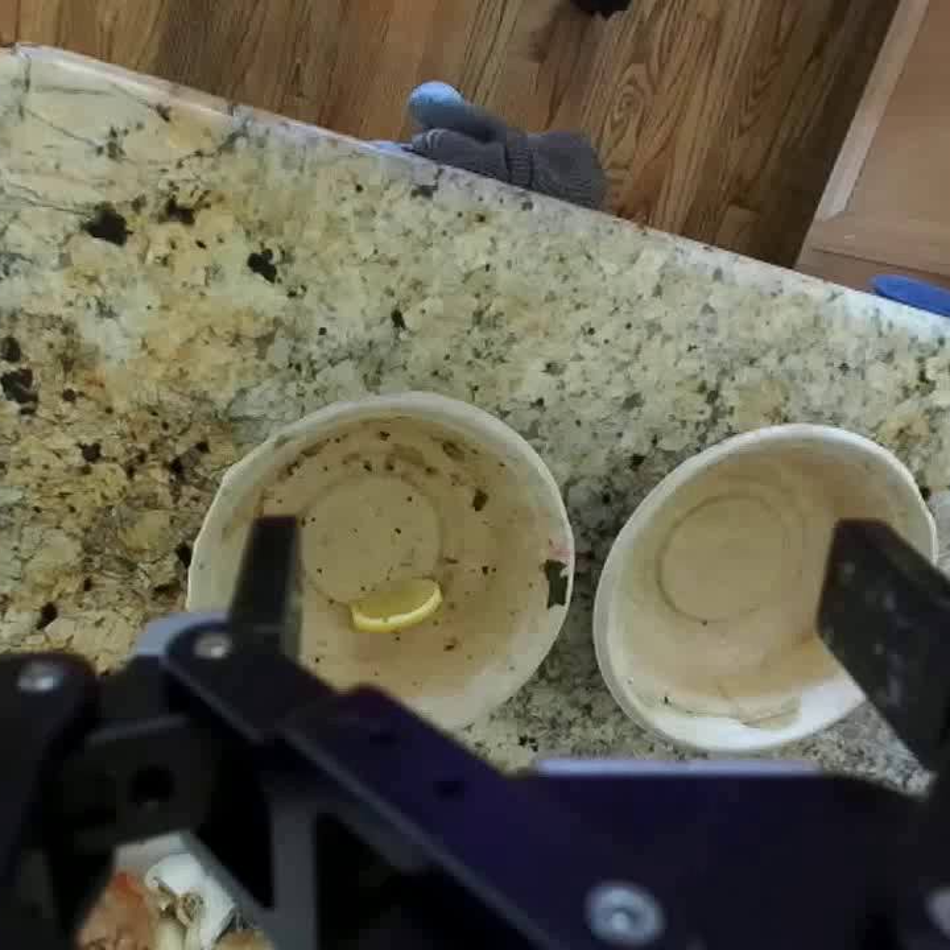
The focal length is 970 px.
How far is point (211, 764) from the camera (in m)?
0.12
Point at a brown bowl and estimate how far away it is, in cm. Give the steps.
Position in the image: (374, 527)
Edges: (237, 461), (562, 624)
Size in pixels = sqrt((562 - 237)**2 + (624 - 461)**2) = 364 px
True size ~ 20.1 cm
Depth = focal length * true size / size in pixels = 970 * 20.1 / 364 = 53.6 cm
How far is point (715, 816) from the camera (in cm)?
9.0
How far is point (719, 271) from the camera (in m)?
0.55
